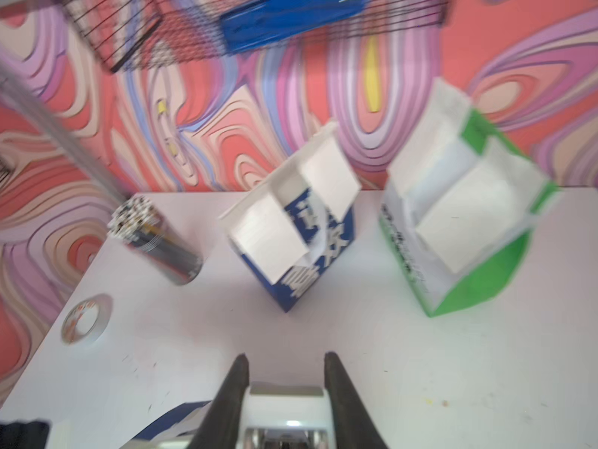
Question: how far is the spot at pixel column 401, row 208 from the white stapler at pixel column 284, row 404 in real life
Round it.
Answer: ~39 cm

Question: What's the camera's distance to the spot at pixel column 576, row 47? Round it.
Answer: ~37 cm

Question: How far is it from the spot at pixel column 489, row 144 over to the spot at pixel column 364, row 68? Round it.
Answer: ~25 cm

